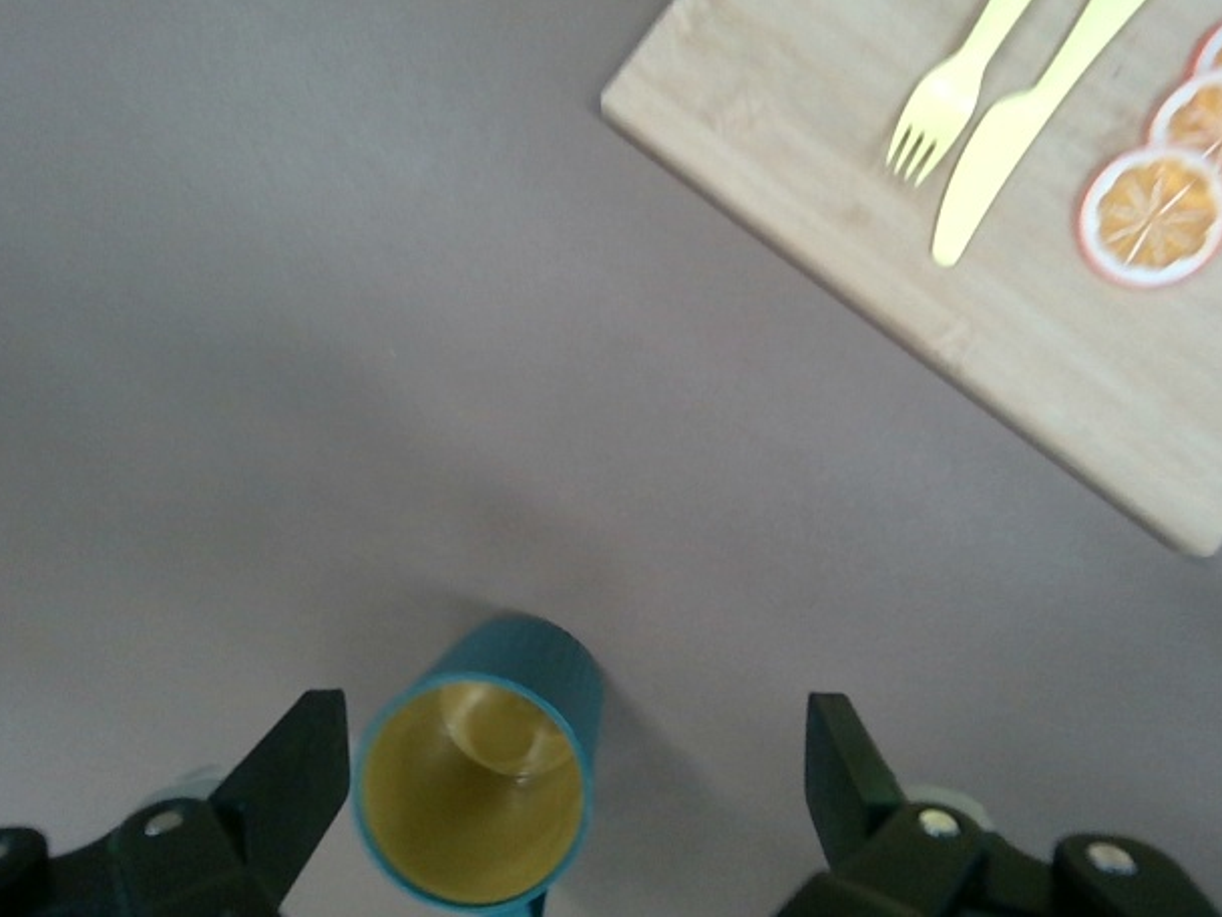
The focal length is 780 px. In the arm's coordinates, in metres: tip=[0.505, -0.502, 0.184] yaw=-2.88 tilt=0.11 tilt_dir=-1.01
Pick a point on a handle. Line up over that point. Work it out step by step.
Handle: pixel (1112, 3)
Where the gripper would land: (618, 586)
Gap right in the image ≈ 0.216 m
Gap up in the image ≈ 0.245 m
Image right, in the arm's axes = (cos(yaw), sin(yaw)) = (cos(-2.88), sin(-2.88)) = (-0.966, -0.259)
Image up, in the arm's axes = (-sin(yaw), cos(yaw)) = (0.259, -0.966)
Move = gap right × image right + gap up × image up = 0.216 × (-0.966, -0.259) + 0.245 × (0.259, -0.966) = (-0.145, -0.293) m
Target = tip + move = (0.505, -0.502) + (-0.145, -0.293) = (0.360, -0.795) m
Length of the move = √((-0.145)² + (-0.293)²) = 0.327 m
Already lined up (within 0.02 m)? 0.327 ≥ 0.02, so no
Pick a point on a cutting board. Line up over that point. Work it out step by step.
Cutting board: pixel (768, 83)
Where the gripper would land: (618, 586)
Gap right in the image ≈ 0.071 m
Gap up in the image ≈ 0.219 m
Image right, in the arm's axes = (cos(yaw), sin(yaw)) = (cos(-2.88), sin(-2.88)) = (-0.966, -0.259)
Image up, in the arm's axes = (-sin(yaw), cos(yaw)) = (0.259, -0.966)
Move = gap right × image right + gap up × image up = 0.071 × (-0.966, -0.259) + 0.219 × (0.259, -0.966) = (-0.012, -0.230) m
Target = tip + move = (0.505, -0.502) + (-0.012, -0.230) = (0.493, -0.732) m
Length of the move = √((-0.012)² + (-0.230)²) = 0.230 m
Already lined up (within 0.02 m)? 0.230 ≥ 0.02, so no
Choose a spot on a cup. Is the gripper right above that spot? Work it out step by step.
Cup: pixel (473, 765)
Where the gripper would land: (618, 586)
Gap right in the image ≈ -0.067 m
Gap up in the image ≈ -0.078 m
Image right, in the arm's axes = (cos(yaw), sin(yaw)) = (cos(-2.88), sin(-2.88)) = (-0.966, -0.259)
Image up, in the arm's axes = (-sin(yaw), cos(yaw)) = (0.259, -0.966)
Move = gap right × image right + gap up × image up = -0.067 × (-0.966, -0.259) + (-0.078) × (0.259, -0.966) = (0.045, 0.093) m
Target = tip + move = (0.505, -0.502) + (0.045, 0.093) = (0.550, -0.409) m
Length of the move = √(0.045² + 0.093²) = 0.103 m
Lined up (within 0.02 m)? 0.103 ≥ 0.02, so no
